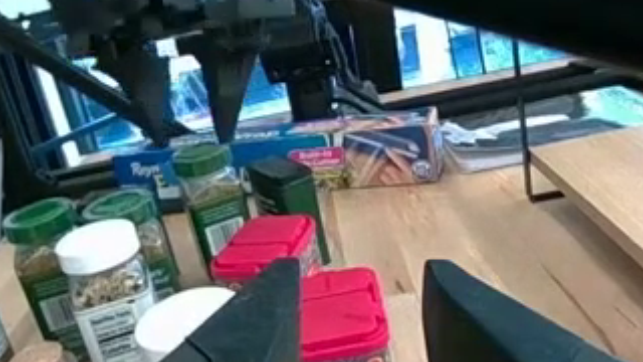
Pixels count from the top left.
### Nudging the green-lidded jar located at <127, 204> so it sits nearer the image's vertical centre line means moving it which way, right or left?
right

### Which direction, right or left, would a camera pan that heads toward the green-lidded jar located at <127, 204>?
left

